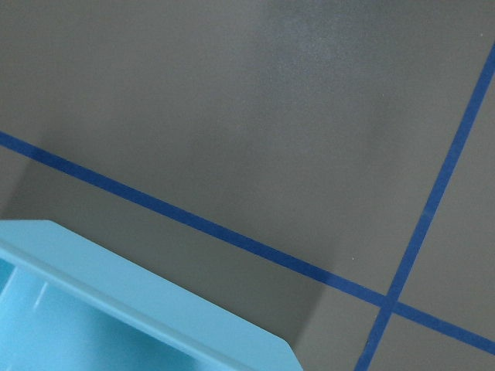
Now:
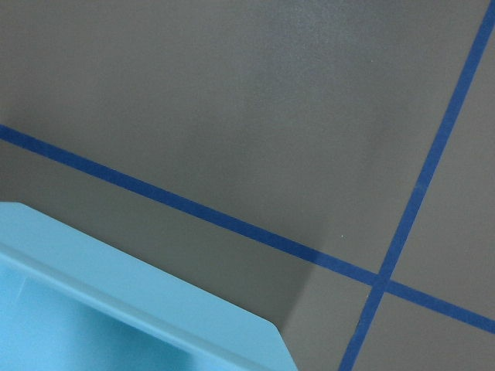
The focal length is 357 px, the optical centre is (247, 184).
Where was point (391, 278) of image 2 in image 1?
[399, 300]
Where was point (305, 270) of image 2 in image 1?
[316, 290]
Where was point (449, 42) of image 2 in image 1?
[455, 77]
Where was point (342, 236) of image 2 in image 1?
[352, 258]
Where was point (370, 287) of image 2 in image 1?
[379, 307]
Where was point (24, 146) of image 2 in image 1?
[54, 166]
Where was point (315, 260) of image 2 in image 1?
[326, 281]
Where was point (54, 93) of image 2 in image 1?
[84, 118]
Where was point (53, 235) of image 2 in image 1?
[82, 252]
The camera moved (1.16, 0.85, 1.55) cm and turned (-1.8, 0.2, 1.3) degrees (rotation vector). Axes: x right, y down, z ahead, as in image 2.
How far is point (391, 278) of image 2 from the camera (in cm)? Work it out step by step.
In image 1: (399, 300)
Lens distortion: small
Without the rotation = (399, 300) rotated by (1.8, -0.2, -1.3) degrees = (399, 284)
Disparity in x = 399 - 391 = 8 px, too small to triangulate
Depth by eye ~ 26.9 cm
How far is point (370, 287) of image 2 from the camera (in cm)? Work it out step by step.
In image 1: (379, 307)
Lens distortion: small
Without the rotation = (379, 307) rotated by (1.8, -0.2, -1.3) degrees = (379, 291)
Disparity in x = 379 - 370 = 9 px, too small to triangulate
Depth by eye ~ 26.9 cm
